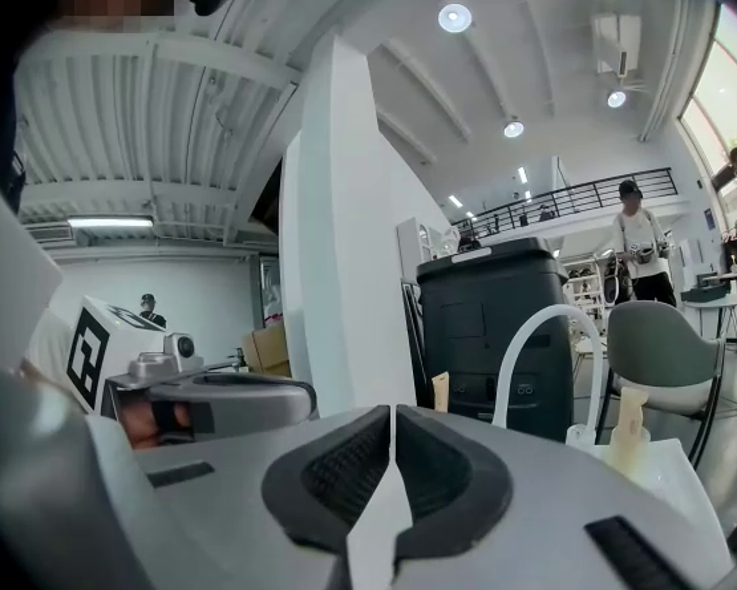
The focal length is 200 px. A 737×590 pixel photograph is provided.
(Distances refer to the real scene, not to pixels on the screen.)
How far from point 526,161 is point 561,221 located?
6.187ft

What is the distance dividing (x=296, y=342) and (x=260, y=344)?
0.261 metres

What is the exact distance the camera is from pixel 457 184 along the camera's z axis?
5.134 m

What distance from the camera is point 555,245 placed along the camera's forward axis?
3967 mm

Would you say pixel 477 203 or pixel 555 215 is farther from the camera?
pixel 477 203

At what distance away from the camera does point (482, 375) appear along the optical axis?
583 millimetres

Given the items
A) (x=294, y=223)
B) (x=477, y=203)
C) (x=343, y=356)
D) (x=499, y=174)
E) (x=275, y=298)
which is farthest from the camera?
(x=477, y=203)

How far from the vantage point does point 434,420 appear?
82 millimetres

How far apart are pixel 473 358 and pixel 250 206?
109.50 inches

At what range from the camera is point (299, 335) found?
131.1cm

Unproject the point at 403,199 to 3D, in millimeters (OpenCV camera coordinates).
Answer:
(418, -1215, 2411)

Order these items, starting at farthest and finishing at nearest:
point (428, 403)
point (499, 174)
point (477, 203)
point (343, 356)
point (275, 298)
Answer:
1. point (477, 203)
2. point (499, 174)
3. point (275, 298)
4. point (428, 403)
5. point (343, 356)

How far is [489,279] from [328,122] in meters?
0.716

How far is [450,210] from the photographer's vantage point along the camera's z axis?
18.735ft

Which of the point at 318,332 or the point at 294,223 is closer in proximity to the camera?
the point at 318,332

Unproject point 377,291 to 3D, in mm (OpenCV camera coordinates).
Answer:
(25, -9, 548)

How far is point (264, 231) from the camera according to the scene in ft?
9.587

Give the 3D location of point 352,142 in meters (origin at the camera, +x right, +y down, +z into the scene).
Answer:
(-0.062, -0.485, 0.565)

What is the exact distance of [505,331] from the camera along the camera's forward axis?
1.783 feet

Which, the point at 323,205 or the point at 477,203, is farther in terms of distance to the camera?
the point at 477,203

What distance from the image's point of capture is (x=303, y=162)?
0.627 metres

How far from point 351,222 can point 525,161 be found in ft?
20.772

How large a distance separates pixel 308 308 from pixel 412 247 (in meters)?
1.727
